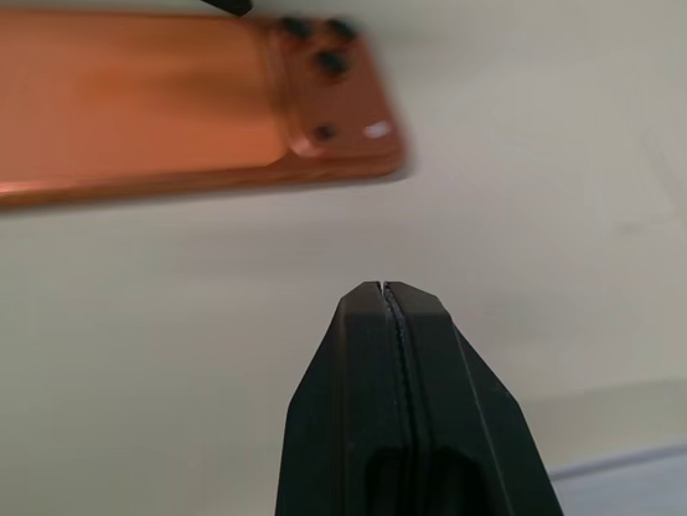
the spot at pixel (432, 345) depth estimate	7.1 centimetres
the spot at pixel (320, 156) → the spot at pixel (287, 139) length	1.4 centimetres
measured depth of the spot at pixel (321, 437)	6.1 centimetres
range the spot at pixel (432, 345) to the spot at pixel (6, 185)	14.4 centimetres
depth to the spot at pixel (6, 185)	14.8 centimetres
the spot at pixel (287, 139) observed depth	18.1 centimetres
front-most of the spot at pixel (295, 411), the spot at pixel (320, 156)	the spot at pixel (295, 411)
